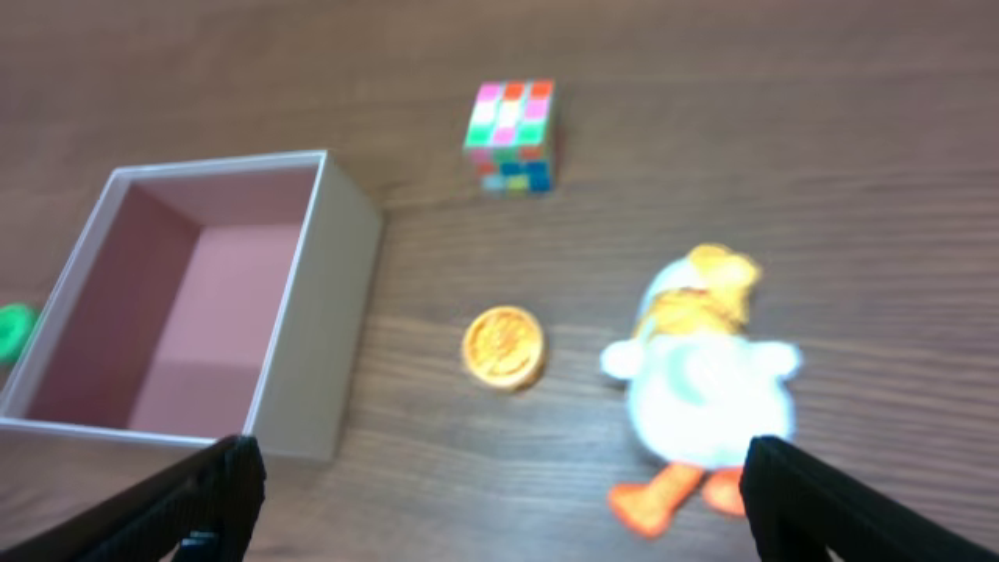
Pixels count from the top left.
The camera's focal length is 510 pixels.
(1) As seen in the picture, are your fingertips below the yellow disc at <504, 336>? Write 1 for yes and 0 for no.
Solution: 1.
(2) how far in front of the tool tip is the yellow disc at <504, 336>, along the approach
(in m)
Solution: The forward offset of the yellow disc at <504, 336> from the gripper's fingertips along the approach axis is 0.210 metres.
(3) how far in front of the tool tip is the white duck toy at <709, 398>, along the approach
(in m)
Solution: The forward offset of the white duck toy at <709, 398> from the gripper's fingertips along the approach axis is 0.113 metres.
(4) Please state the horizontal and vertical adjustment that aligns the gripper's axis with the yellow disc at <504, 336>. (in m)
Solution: To line the gripper up with the yellow disc at <504, 336> in its own frame, it should move 0.005 metres right and 0.098 metres down.
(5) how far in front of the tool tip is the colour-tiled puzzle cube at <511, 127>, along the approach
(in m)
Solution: The forward offset of the colour-tiled puzzle cube at <511, 127> from the gripper's fingertips along the approach axis is 0.293 metres.
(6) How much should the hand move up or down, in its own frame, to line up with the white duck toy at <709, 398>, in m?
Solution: The up/down move of the end effector in its own frame that lines it up with the white duck toy at <709, 398> is 0.072 metres down.
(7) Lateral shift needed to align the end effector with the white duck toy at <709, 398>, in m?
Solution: Seen from the wrist camera, the white duck toy at <709, 398> is offset from the fingertips by 0.096 metres right.
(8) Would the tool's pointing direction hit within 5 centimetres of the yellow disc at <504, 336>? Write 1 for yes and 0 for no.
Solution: 0
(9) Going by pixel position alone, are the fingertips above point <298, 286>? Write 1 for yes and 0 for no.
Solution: 0.
